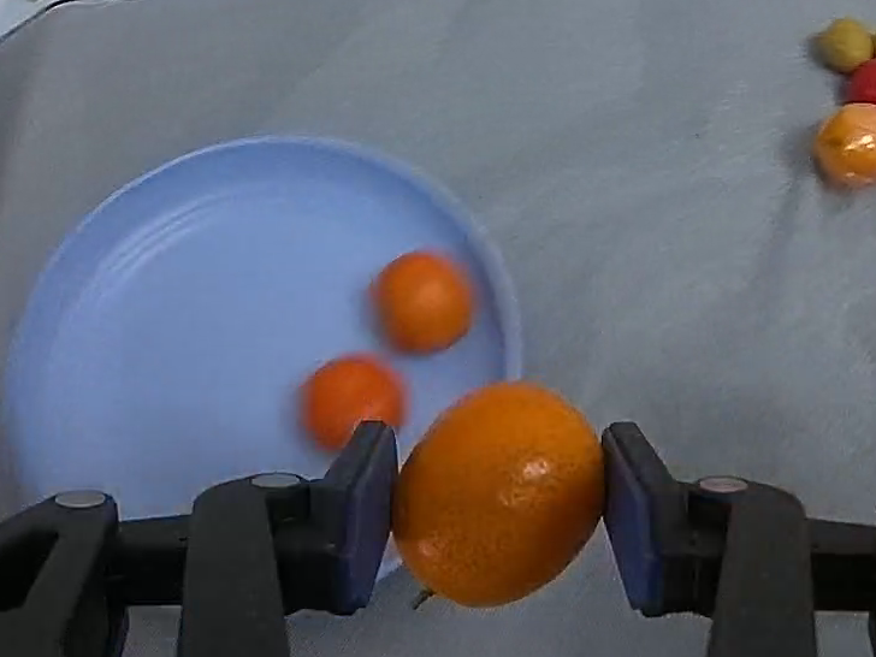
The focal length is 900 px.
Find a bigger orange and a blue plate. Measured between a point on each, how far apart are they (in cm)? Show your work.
Bigger orange: at (497, 497), depth ~ 12.8 cm
Blue plate: at (176, 324), depth ~ 34.0 cm
Difference across the image ~ 13.0 cm
Depth difference = 34.0 - 12.8 = 21.2 cm
Total distance = sqrt(difference across the image**2 + depth difference**2) = sqrt(13.0**2 + 21.2**2) = 24.9 cm
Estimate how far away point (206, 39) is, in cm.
43.6
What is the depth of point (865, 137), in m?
0.363
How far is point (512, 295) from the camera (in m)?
0.329
